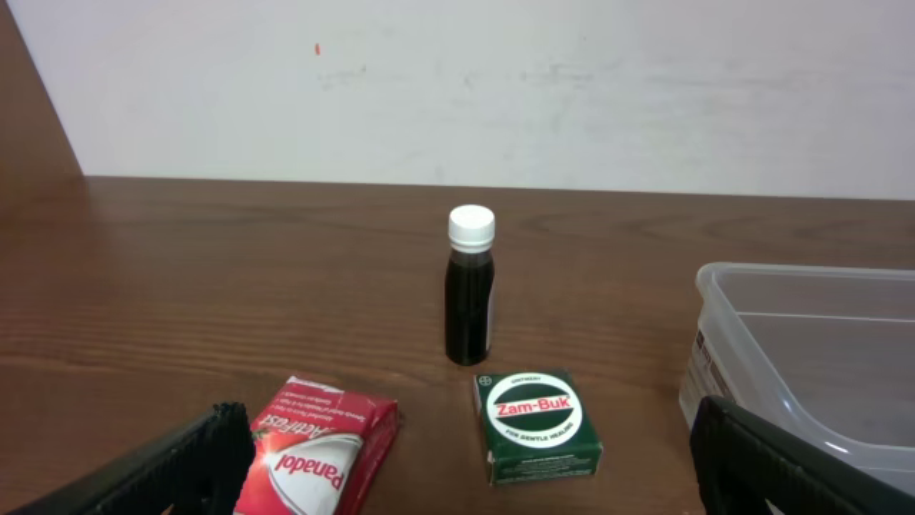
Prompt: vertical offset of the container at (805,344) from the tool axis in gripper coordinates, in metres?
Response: The TCP, moving up or down in the gripper frame to center on the container at (805,344), needs to go 0.11 metres down.

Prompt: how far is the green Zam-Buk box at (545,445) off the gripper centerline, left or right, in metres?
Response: The off-center distance of the green Zam-Buk box at (545,445) from the gripper centerline is 0.05 metres to the right.

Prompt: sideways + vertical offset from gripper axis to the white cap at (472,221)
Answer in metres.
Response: The alignment correction needed for the white cap at (472,221) in the end effector's frame is 0.01 metres to the right and 0.03 metres down.

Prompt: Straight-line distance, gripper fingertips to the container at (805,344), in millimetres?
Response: The container at (805,344) sits 303 millimetres from the gripper's fingertips.

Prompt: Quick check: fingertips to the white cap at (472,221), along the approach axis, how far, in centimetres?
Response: Measured along the approach axis, the fingertips are short of the white cap at (472,221) by 20 centimetres.

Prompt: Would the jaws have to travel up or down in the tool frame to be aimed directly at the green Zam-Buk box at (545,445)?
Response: In the gripper frame, pointing straight at the green Zam-Buk box at (545,445) requires the gripper to move down.

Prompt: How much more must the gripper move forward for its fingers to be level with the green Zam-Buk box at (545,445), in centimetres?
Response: The approach-axis offset between the TCP and the green Zam-Buk box at (545,445) is 11 centimetres.

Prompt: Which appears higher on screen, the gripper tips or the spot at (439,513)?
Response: The gripper tips are higher in the picture.

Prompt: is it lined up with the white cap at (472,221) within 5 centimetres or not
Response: yes

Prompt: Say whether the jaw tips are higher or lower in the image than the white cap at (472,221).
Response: In the image, the jaw tips appear lower than the white cap at (472,221).

